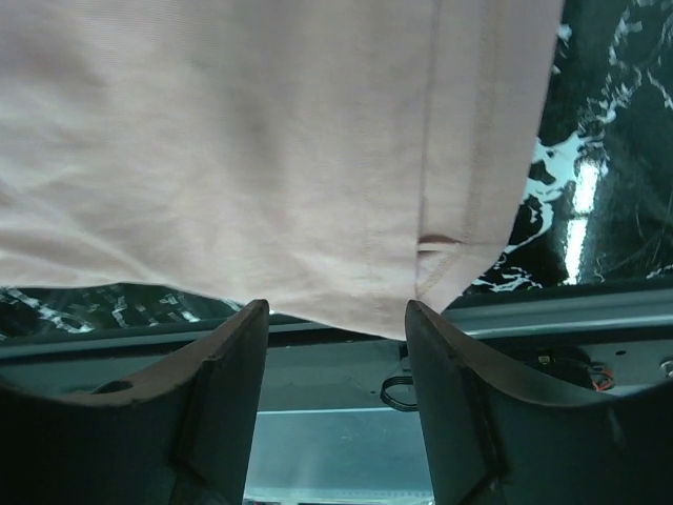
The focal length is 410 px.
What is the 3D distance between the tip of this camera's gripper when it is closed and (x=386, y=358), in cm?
18.8

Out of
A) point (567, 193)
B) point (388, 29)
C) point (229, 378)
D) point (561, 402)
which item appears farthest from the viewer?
point (567, 193)

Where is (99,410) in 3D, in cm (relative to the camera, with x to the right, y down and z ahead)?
(-2.8, 1.8, 4.7)

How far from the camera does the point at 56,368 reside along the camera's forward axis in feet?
1.280

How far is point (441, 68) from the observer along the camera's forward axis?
15.7cm

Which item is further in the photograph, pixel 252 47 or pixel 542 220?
pixel 542 220

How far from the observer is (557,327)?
0.275 meters

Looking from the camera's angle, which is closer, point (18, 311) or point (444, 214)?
point (444, 214)

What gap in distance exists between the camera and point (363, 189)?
20.3 cm

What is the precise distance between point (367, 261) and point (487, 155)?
0.297 ft

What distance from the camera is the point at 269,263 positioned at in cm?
25.1

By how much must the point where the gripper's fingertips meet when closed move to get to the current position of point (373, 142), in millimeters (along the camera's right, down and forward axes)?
(16, -70, 34)

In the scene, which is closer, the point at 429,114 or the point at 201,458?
the point at 201,458

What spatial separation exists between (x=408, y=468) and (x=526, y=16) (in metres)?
0.545

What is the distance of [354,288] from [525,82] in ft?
0.475

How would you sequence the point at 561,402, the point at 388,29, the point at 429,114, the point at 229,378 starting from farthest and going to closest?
the point at 429,114 → the point at 388,29 → the point at 229,378 → the point at 561,402

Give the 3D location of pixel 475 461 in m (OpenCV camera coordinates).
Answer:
(0.025, 0.038, 0.077)

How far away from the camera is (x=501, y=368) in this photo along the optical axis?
85 mm

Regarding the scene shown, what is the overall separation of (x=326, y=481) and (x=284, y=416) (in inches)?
10.34

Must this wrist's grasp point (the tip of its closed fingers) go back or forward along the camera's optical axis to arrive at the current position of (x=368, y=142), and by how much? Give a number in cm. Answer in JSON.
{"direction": "forward", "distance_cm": 3.4}

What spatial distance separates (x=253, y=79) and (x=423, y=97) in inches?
2.70

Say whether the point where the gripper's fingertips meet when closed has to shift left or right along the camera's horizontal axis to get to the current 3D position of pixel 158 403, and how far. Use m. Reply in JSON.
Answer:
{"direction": "left", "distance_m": 0.026}

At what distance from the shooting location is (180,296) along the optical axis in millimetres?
285

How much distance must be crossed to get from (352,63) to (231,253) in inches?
5.25

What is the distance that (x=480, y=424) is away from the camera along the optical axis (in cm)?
7.4

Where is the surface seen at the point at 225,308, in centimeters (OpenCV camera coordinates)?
(-8.2, 3.7, 29.4)

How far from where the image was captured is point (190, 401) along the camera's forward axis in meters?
0.075
